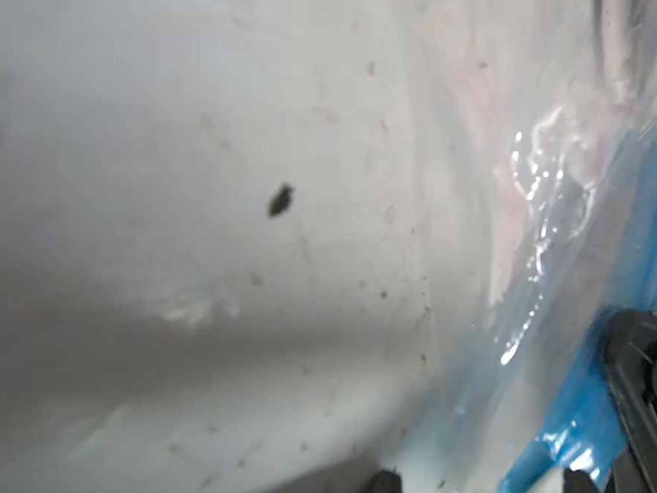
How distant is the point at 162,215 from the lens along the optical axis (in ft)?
0.183

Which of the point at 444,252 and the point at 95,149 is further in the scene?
the point at 444,252

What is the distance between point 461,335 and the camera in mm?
107

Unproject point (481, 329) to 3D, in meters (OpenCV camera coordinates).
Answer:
(0.036, 0.018, 0.112)

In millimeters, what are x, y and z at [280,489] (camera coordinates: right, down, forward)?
(-6, 32, 79)

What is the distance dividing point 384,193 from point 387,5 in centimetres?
2.5

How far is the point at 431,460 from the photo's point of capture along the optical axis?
0.368ft

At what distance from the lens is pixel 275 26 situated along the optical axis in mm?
57

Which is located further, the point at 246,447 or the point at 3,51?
the point at 246,447

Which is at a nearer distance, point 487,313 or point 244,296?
point 244,296

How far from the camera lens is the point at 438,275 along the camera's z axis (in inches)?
3.72

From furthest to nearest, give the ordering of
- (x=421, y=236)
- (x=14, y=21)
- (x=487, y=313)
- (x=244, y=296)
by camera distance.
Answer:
(x=487, y=313) > (x=421, y=236) > (x=244, y=296) > (x=14, y=21)

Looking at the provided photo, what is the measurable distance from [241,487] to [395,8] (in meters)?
0.063

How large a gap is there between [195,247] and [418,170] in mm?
37

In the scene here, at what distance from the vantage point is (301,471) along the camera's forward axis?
82 millimetres

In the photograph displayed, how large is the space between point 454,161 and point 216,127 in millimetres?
45

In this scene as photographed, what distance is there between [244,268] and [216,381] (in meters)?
0.013

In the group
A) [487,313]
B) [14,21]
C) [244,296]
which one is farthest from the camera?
[487,313]

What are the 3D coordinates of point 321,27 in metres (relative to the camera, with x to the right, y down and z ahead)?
(0.000, -0.024, 0.060)

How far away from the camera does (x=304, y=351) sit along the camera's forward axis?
0.075 m

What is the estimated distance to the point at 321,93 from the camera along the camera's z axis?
6.3 centimetres

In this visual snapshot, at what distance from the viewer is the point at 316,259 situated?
0.235ft
